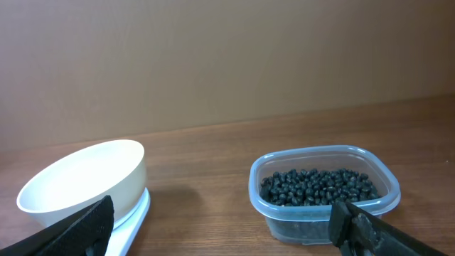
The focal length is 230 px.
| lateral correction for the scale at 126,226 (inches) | left by 5.6 |
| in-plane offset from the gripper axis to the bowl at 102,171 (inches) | left by 8.7, then down by 6.6 |
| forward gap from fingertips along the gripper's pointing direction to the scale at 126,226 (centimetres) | 16.5 |
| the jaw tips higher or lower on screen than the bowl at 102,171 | lower |
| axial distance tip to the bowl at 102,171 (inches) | 10.4 |
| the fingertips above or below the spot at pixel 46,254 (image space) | above |
